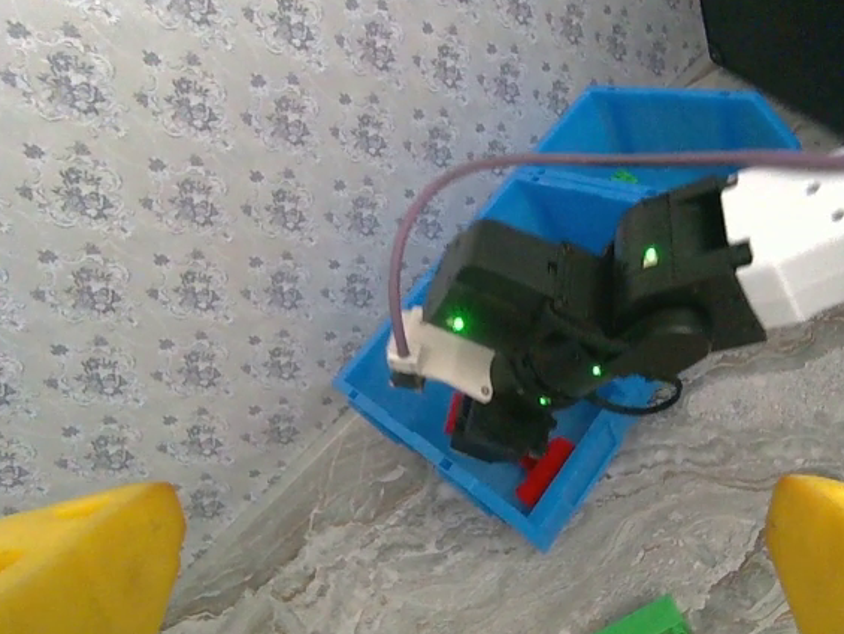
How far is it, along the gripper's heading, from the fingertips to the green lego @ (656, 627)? about 0.189 m
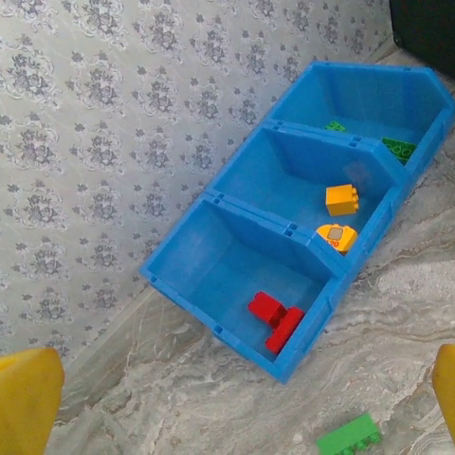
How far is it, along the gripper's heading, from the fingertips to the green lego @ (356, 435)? about 0.182 m
